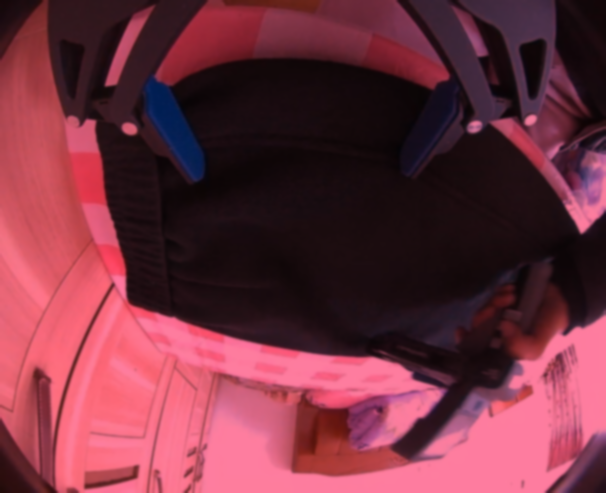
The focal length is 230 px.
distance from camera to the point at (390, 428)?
902mm.

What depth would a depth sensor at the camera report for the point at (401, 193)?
118mm.

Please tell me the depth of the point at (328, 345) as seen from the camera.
217mm.

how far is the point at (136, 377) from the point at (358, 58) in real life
538mm.

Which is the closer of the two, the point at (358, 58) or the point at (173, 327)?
The point at (358, 58).

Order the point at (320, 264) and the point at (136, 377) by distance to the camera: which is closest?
The point at (320, 264).

